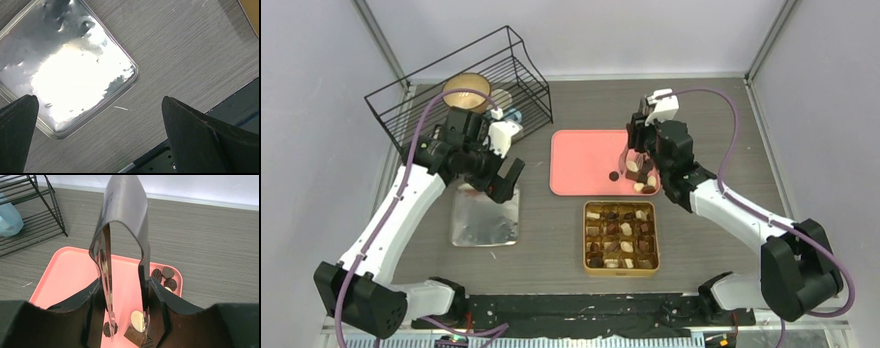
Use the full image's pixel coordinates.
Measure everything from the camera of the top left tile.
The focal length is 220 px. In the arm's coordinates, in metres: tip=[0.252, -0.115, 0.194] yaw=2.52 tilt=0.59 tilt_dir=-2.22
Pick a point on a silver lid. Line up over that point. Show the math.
Silver lid: pixel (57, 58)
Going straight down, the gripper lands at: (98, 51)
Gap right in the picture ~ -0.060 m
Gap up in the picture ~ -0.010 m
Picture right, in the arm's axes = (cos(yaw), sin(yaw)) = (cos(2.52), sin(2.52)) = (-0.813, 0.582)
Picture up, in the arm's axes = (-sin(yaw), cos(yaw)) = (-0.582, -0.813)
Move = gap right * picture right + gap up * picture up = -0.060 * (-0.813, 0.582) + (-0.010) * (-0.582, -0.813) = (0.055, -0.027) m
Target = tip + move = (0.252, -0.115) + (0.055, -0.027) = (0.307, -0.142) m
Length of the move = sqrt(0.055**2 + (-0.027)**2) = 0.061 m
Lined up before the move (within 0.02 m)? 0.061 >= 0.02, so no
